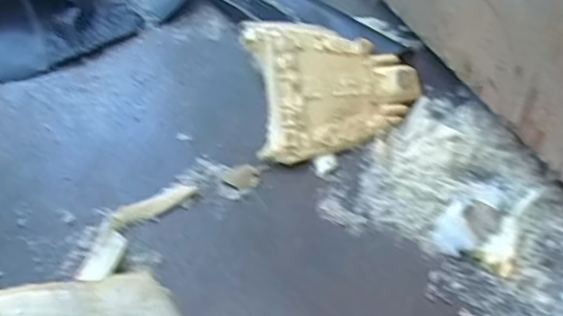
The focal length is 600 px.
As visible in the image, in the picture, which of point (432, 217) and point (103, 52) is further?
point (103, 52)

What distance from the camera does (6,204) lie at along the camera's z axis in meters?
0.630

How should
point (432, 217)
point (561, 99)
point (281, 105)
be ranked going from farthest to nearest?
point (281, 105) → point (432, 217) → point (561, 99)

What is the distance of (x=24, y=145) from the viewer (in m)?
0.677

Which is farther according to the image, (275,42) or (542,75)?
(275,42)

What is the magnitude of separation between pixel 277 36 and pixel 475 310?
0.371 meters

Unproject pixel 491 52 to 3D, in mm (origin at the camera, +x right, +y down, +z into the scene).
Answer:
(210, -105, 600)

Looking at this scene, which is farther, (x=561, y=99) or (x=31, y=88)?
(x=31, y=88)

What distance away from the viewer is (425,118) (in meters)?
0.690

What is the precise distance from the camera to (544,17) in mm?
519

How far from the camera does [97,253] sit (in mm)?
584

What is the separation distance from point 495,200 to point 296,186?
0.683 feet

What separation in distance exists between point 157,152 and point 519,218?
391 millimetres

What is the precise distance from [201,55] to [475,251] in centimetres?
40.9

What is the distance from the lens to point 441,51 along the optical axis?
2.246 ft

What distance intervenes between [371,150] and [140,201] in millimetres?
258

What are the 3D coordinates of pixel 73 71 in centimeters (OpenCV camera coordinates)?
(-26.1, -10.9, 74.6)

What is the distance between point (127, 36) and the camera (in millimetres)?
776

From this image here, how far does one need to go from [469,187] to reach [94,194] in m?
0.398

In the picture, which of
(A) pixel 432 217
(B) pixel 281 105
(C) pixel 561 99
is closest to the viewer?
(C) pixel 561 99

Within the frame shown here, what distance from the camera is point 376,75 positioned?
0.707 meters

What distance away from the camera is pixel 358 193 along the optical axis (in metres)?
0.639

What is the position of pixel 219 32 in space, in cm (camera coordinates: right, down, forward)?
(-8.3, -16.7, 79.2)
